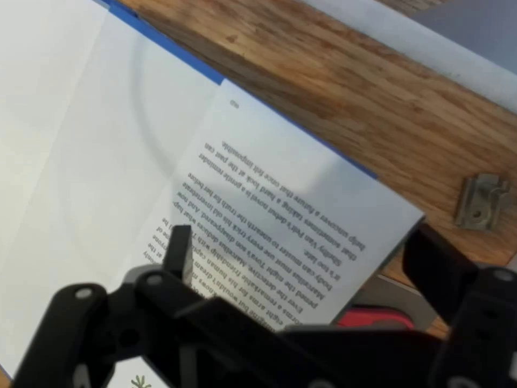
width of the small metal fitting in scene (cm) = 3
depth of the small metal fitting (cm) = 24
